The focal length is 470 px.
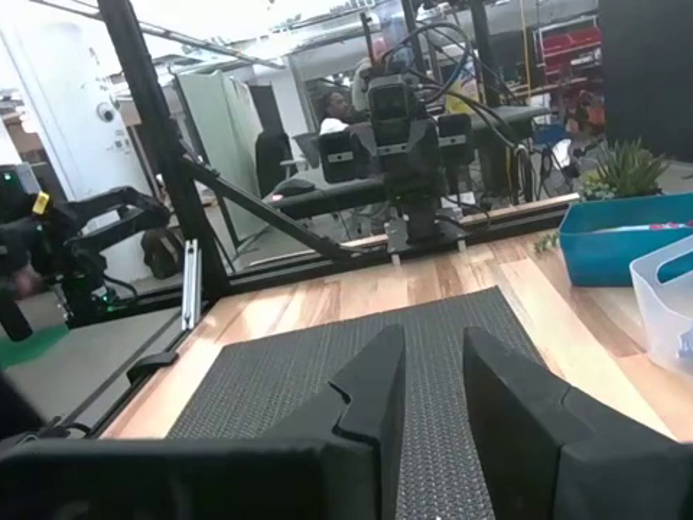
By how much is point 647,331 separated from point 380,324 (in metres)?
0.285

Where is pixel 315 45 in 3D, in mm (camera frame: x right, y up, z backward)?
(-287, 2040, -4524)

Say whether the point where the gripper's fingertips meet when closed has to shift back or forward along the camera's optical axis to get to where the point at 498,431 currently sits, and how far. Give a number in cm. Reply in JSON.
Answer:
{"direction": "back", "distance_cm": 2.8}

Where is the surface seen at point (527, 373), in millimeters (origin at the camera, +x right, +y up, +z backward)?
(31, -19, -77)

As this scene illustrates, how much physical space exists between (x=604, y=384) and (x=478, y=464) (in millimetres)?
126

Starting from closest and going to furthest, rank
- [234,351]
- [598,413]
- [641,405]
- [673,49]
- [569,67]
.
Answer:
[598,413] → [641,405] → [234,351] → [673,49] → [569,67]

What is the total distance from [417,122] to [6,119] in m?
4.808

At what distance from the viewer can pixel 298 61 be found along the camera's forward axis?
15.089 ft

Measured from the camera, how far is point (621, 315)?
0.434 metres

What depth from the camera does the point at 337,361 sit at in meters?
0.501

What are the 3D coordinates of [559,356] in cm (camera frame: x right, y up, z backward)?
(19.0, -8.6, -40.2)

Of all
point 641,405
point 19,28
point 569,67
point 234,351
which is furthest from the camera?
point 569,67

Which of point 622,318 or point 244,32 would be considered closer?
point 622,318

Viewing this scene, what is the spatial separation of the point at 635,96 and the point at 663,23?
0.547 meters

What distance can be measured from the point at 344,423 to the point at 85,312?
36.18 inches

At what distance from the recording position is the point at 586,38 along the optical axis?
12.735 ft

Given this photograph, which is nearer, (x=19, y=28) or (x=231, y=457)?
(x=231, y=457)

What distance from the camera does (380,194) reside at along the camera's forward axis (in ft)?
2.433

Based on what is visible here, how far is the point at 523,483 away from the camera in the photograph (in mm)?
69

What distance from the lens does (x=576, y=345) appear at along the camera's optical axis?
409mm

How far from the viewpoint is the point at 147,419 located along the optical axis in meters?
0.493

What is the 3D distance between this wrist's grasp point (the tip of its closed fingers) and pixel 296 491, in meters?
0.075

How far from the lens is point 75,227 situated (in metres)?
0.821

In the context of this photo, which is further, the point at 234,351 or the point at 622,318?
the point at 234,351

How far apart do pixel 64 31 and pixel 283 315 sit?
4271 millimetres

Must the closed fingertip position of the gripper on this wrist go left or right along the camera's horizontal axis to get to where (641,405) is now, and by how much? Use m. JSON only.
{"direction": "right", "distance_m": 0.193}

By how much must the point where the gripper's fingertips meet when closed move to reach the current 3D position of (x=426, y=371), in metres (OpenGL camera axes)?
(0.055, -0.086, -0.330)
